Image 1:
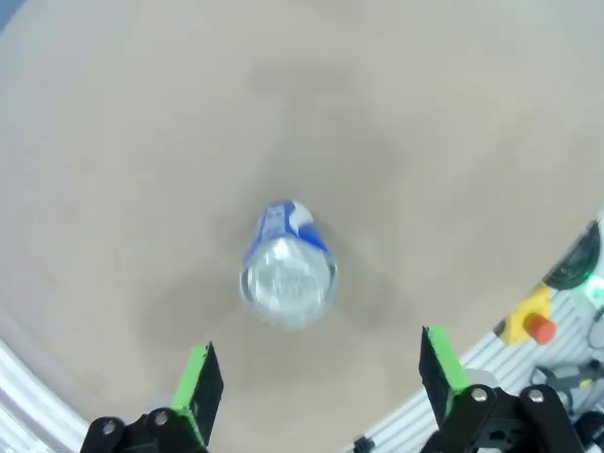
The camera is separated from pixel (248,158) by 30.3 cm.
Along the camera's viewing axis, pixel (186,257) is 32.0 cm out.
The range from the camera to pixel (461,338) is 36.0 cm.
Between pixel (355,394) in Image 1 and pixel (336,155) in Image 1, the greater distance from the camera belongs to pixel (355,394) in Image 1.
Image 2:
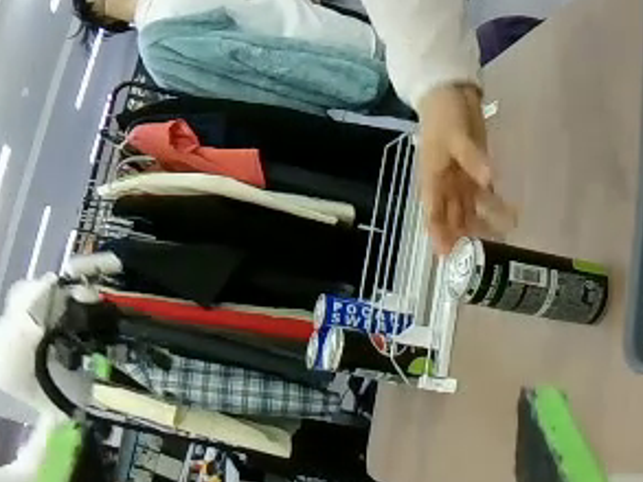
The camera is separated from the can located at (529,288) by 65.1 cm.
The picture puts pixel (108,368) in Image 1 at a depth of 34.1 cm.
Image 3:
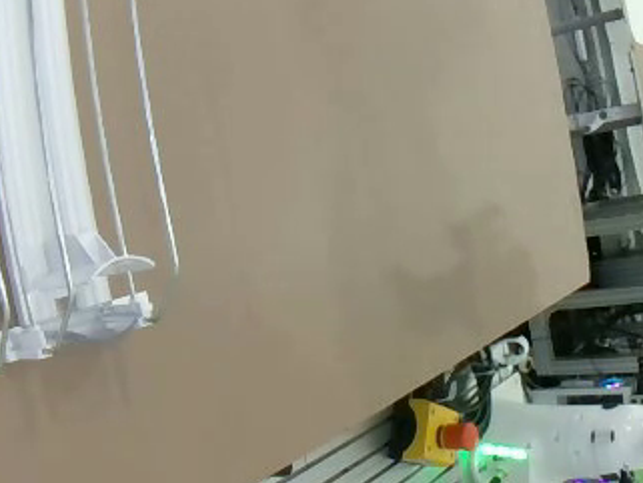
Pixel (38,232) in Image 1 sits 30.3 cm from the camera.
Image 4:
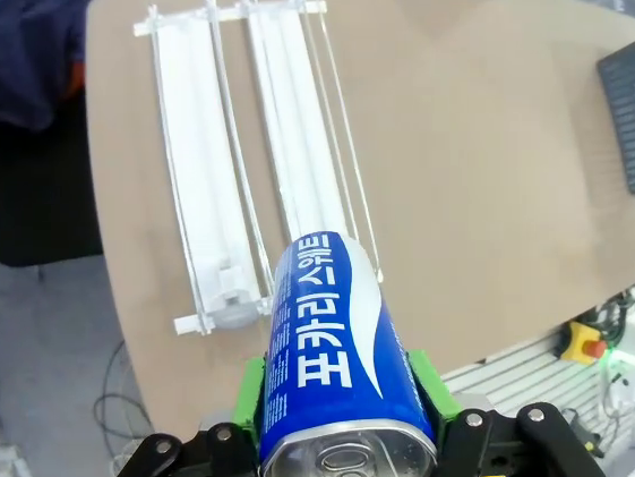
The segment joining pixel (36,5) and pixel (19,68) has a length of 14.1 cm.
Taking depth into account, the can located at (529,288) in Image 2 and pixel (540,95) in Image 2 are 33.4 cm apart.
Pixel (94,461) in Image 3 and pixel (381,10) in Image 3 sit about 53.7 cm from each other.
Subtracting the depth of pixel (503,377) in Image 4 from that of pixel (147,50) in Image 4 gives -26.7 cm.
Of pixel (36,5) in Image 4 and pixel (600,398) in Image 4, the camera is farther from pixel (600,398) in Image 4.
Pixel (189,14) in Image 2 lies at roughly 168.6 cm from the camera.
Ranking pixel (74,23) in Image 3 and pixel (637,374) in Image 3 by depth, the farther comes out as pixel (637,374) in Image 3.
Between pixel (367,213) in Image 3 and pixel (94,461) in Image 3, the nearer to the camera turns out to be pixel (94,461) in Image 3.
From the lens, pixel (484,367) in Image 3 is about 108.2 cm away.
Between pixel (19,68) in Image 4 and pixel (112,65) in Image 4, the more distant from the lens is pixel (19,68) in Image 4.
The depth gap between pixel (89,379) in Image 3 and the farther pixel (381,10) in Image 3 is 30.8 cm.
